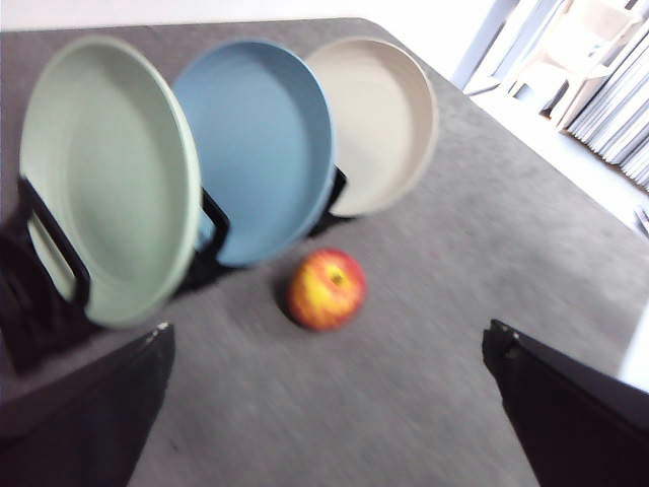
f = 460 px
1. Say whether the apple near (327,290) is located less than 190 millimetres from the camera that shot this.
no
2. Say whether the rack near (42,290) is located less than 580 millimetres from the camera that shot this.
yes
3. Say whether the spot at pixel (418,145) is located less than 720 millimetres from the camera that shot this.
yes
